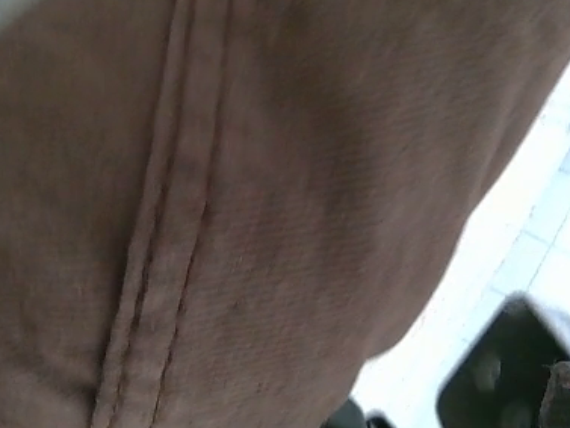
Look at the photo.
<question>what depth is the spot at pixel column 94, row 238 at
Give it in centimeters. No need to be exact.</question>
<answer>9</answer>
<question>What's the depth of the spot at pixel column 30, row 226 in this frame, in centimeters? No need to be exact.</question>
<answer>9</answer>
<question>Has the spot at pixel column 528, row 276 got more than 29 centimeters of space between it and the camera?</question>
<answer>Yep.</answer>
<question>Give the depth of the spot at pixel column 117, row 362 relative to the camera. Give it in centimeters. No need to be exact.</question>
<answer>9</answer>
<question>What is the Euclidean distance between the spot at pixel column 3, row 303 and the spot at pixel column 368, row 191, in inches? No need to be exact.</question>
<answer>2</answer>
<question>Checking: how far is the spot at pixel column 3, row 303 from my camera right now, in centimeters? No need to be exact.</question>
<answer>9</answer>
